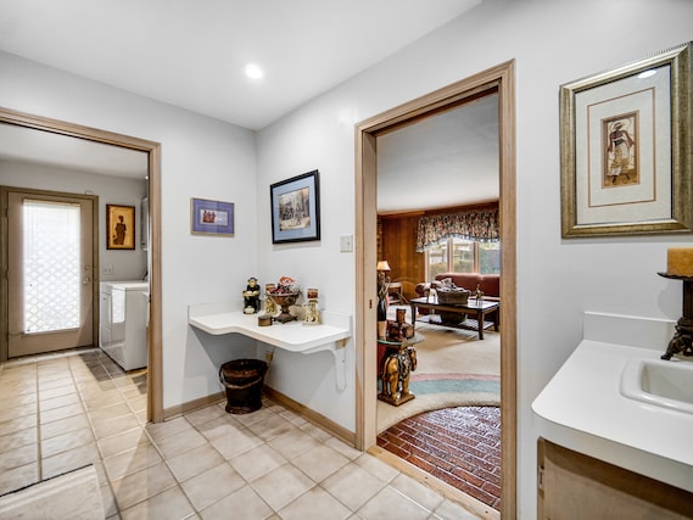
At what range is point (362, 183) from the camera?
6.54 feet

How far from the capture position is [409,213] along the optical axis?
823 centimetres

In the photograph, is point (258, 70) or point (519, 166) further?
point (258, 70)

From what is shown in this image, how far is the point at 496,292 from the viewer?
21.5 feet

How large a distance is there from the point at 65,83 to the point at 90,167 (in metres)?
2.36

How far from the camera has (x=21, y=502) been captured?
1.52m

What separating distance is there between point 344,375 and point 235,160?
6.58ft

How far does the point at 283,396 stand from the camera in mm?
2593

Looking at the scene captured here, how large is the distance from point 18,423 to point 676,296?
151 inches

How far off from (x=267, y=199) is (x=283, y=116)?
688 mm

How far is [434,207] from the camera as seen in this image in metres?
7.61

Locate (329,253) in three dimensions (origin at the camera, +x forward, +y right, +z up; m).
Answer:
(2.22, -0.12, 0.04)

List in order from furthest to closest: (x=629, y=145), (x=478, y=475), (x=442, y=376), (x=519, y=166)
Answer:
(x=442, y=376), (x=478, y=475), (x=519, y=166), (x=629, y=145)

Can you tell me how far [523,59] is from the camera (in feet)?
4.49

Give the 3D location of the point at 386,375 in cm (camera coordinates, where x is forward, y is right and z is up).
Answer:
(264, 33, -95)

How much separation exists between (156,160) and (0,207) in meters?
2.80

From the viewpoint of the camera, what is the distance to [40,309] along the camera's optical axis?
3.78 meters

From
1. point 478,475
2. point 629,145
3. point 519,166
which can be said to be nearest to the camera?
point 629,145

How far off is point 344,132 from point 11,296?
14.2ft

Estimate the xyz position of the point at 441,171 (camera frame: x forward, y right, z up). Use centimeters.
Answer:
(436, 128, 121)

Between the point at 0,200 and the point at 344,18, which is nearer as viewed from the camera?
the point at 344,18

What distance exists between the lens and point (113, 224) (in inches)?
167

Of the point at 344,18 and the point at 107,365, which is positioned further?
the point at 107,365
